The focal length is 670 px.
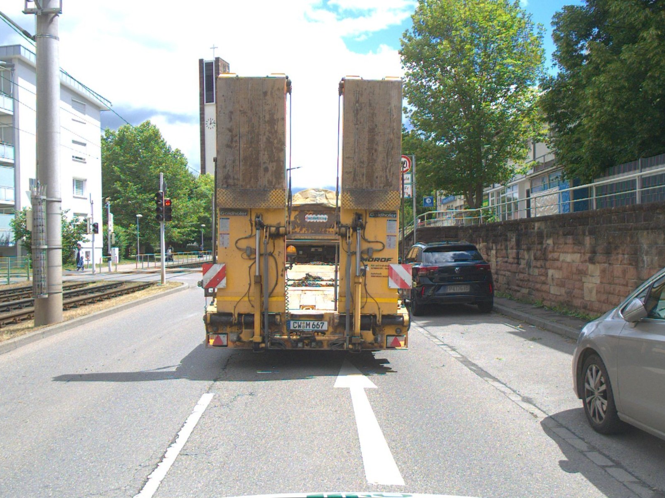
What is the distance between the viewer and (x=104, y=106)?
5383 centimetres

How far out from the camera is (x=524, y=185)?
1470 inches

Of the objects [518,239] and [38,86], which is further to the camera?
[518,239]

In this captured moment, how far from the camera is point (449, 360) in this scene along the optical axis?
358 inches

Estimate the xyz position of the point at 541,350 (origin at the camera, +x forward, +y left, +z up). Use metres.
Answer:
(9.65, -2.99, -1.38)

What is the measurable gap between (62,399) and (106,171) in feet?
203

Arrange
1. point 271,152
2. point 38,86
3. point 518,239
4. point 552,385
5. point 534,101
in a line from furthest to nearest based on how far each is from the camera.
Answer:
point 534,101 > point 518,239 > point 38,86 > point 271,152 > point 552,385

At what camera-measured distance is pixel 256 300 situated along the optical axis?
324 inches

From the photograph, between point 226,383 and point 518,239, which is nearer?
point 226,383

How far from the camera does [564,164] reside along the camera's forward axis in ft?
61.5

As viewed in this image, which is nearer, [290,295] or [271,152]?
[271,152]

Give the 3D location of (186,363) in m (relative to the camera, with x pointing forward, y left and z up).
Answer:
(8.70, 1.89, -1.42)

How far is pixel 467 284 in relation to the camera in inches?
563

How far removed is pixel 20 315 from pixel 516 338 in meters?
12.3

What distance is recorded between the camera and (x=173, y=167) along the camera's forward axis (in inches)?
2640

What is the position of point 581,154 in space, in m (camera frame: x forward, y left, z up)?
(17.58, -6.49, 2.36)

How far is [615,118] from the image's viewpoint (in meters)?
17.7

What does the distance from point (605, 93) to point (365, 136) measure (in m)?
9.84

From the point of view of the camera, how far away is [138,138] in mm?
64553

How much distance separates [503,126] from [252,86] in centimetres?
1958

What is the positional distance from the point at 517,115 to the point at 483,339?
15433 millimetres

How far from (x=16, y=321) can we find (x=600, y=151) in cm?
1504

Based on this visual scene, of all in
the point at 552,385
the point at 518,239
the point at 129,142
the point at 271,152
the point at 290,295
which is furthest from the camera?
the point at 129,142
